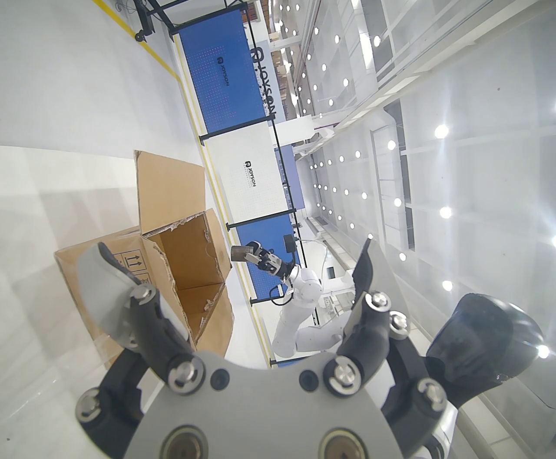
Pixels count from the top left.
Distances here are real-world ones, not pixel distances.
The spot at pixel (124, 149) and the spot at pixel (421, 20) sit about seventeen feet from each other.
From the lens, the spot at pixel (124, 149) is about five feet away.
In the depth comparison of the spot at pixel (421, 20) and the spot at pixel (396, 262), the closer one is the spot at pixel (421, 20).
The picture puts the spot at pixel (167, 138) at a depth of seven feet.
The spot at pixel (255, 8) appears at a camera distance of twelve feet.
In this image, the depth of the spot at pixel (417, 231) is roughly sixteen feet.
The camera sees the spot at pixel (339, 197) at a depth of twenty-five feet.
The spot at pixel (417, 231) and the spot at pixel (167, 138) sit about eighteen feet from each other.
